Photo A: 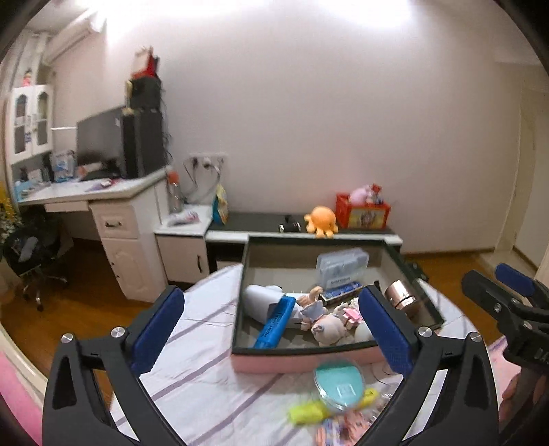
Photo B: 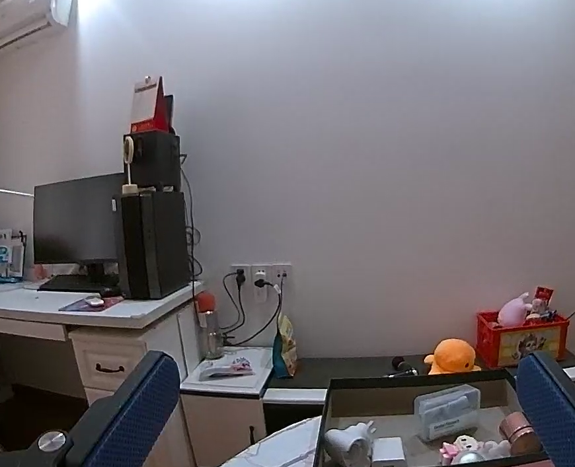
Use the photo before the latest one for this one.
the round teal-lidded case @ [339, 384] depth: 0.158 m
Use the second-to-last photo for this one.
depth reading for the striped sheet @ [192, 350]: 0.226 m
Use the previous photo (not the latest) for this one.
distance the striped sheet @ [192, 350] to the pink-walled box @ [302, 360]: 0.139 m
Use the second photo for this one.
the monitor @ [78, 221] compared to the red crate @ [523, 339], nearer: The red crate
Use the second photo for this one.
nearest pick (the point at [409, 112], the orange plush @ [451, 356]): The orange plush @ [451, 356]
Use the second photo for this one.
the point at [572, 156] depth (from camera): 1.366 m
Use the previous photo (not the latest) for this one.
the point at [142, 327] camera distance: 0.068 m
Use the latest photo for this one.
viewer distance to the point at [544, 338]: 1.234 m
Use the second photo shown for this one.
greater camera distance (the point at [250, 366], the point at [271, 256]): The point at [271, 256]
